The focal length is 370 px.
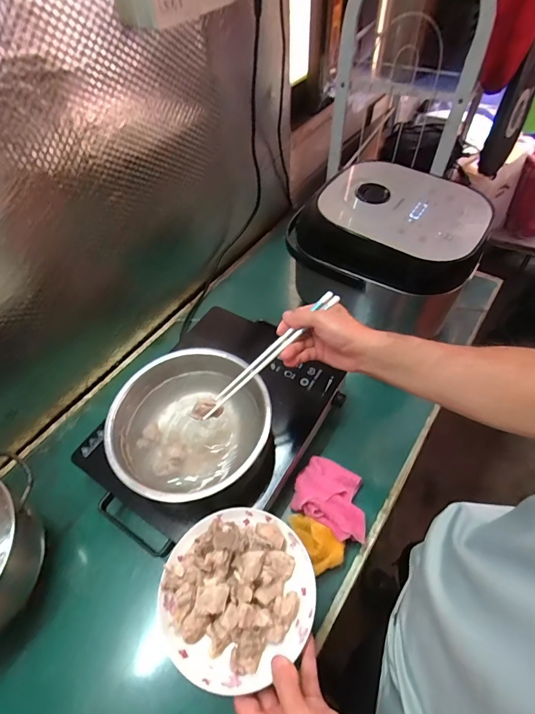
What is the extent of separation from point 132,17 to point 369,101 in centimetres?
111.2

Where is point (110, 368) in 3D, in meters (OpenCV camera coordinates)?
(-0.339, 0.026, 0.802)

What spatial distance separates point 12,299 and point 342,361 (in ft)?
1.664

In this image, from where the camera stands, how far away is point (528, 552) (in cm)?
26.5

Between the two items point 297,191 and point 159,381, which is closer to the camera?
point 159,381

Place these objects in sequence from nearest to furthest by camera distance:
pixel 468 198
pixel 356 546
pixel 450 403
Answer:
pixel 450 403, pixel 356 546, pixel 468 198

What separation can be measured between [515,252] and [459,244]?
1.519m

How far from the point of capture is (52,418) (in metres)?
0.725

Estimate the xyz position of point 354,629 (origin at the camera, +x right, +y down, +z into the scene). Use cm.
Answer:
(26.0, 81.6, 111.4)

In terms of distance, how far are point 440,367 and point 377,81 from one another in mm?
800

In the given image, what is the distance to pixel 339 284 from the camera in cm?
68.9

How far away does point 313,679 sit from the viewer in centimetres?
38.1

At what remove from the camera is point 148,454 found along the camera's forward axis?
1.844ft

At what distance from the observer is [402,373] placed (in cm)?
44.1

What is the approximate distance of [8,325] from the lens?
579 millimetres

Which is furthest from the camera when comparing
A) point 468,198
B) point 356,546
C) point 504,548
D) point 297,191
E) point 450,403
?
point 297,191

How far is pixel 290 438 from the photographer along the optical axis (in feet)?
2.246

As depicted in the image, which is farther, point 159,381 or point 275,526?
point 159,381

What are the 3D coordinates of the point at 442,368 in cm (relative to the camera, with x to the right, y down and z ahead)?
(19.6, 1.3, 41.8)

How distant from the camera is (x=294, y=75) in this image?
114.1 cm

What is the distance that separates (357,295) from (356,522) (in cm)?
38.2

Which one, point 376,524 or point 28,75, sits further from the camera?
point 376,524

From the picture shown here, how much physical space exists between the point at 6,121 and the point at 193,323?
0.493 metres
